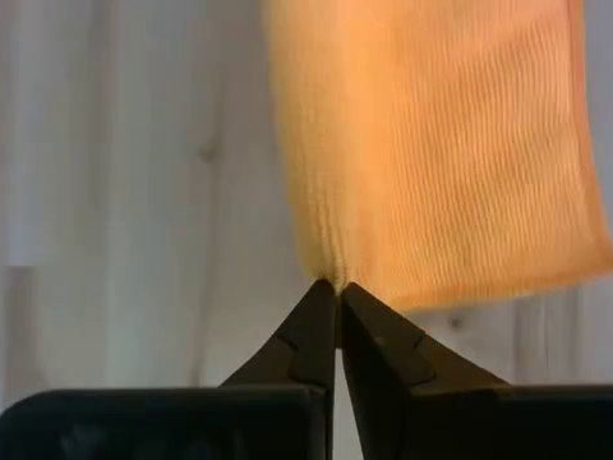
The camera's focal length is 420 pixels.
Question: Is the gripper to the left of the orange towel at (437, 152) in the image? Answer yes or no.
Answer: Yes.

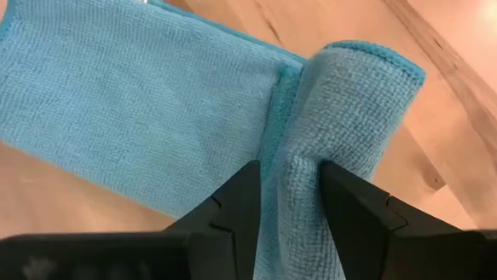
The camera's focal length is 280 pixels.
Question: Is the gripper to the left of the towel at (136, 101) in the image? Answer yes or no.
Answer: No.

